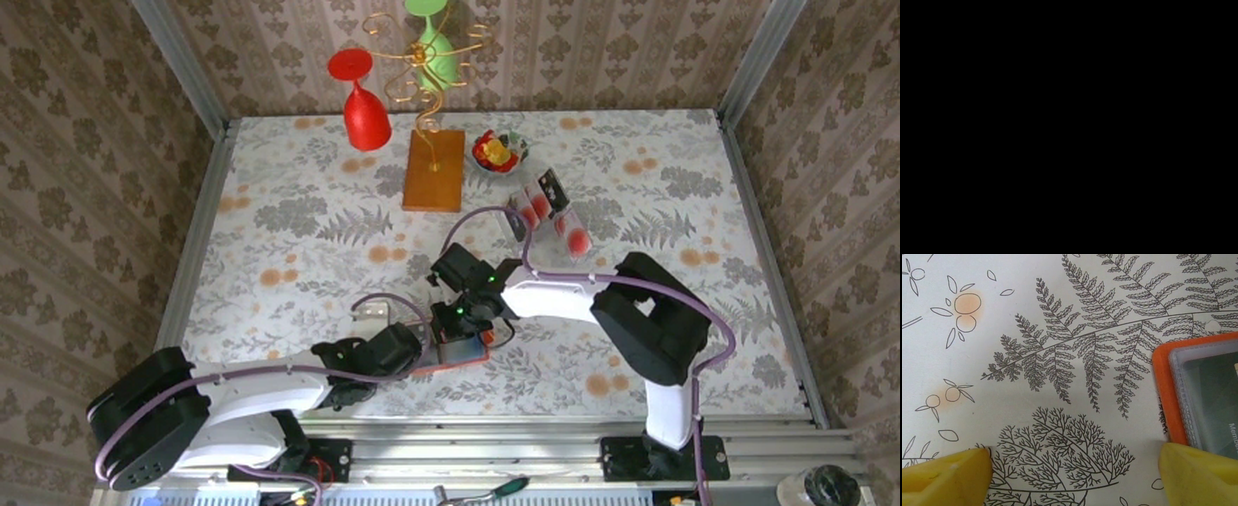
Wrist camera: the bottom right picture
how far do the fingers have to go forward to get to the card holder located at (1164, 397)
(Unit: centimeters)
1.3 cm ahead.
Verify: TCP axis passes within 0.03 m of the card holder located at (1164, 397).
No
